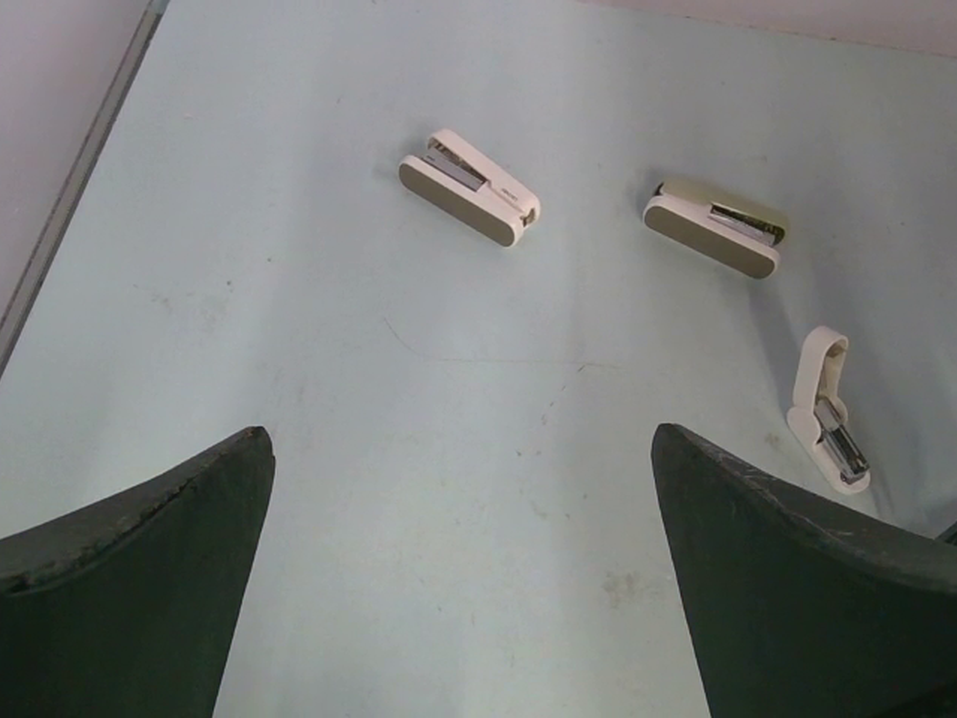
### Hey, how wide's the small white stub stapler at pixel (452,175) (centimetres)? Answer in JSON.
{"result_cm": 4.9}

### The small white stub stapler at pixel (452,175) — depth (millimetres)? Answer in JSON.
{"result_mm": 472}

